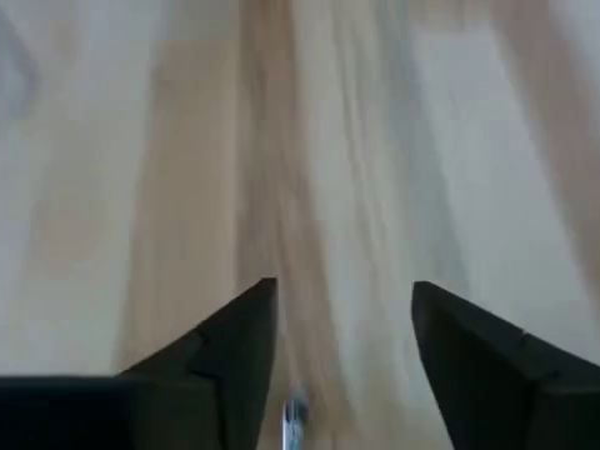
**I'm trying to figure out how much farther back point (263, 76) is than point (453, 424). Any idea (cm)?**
10.5cm

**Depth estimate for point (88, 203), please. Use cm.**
16.8cm

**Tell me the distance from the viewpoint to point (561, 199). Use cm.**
15.3cm

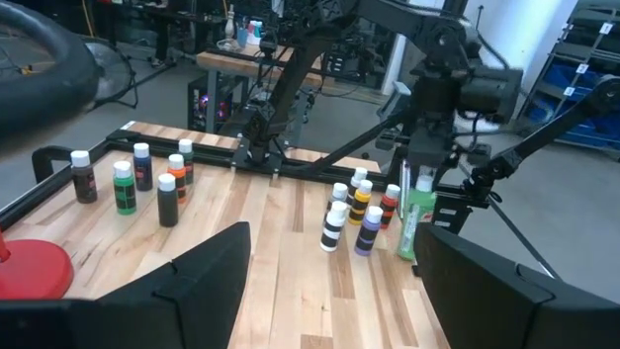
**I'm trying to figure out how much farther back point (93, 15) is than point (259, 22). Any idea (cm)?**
135.0cm

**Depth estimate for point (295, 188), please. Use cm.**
80.2cm

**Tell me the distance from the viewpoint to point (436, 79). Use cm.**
47.3cm

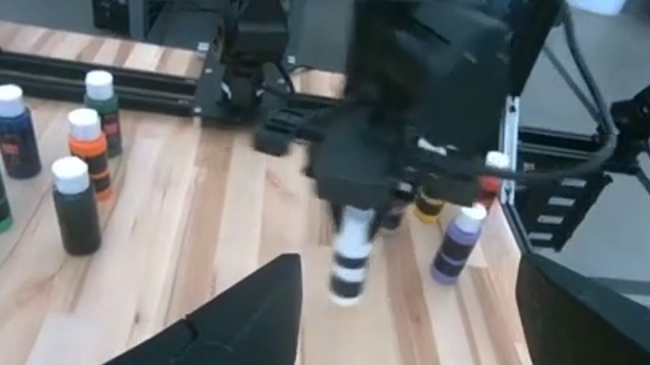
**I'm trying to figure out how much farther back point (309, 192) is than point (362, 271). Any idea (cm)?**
17.4cm

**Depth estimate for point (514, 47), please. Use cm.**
67.1cm

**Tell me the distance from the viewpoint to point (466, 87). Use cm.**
29.2cm

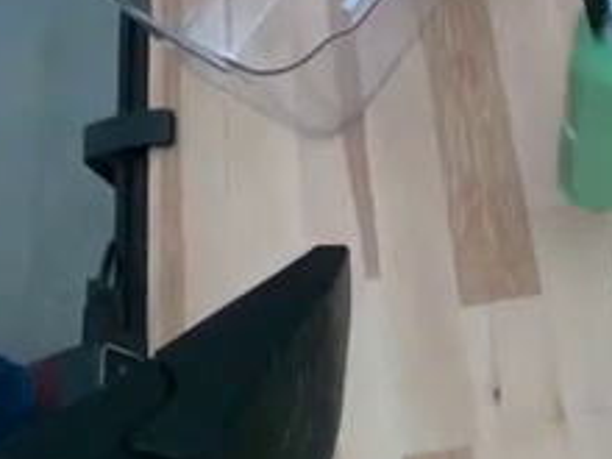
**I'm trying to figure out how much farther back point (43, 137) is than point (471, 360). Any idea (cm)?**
123.2cm

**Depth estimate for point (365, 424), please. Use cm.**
50.8cm

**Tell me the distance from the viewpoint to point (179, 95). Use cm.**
61.3cm

